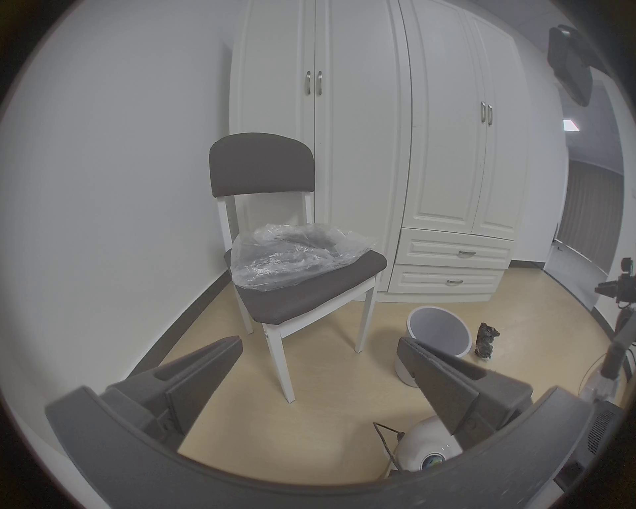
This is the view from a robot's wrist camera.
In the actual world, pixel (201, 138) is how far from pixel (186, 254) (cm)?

Just about 62.5 cm.

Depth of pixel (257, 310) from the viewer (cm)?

It's roughly 27.0 cm from the lens.

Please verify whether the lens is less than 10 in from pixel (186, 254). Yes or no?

No.

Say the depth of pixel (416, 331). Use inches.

It's about 22.8 in away.

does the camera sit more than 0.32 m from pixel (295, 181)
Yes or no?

Yes.

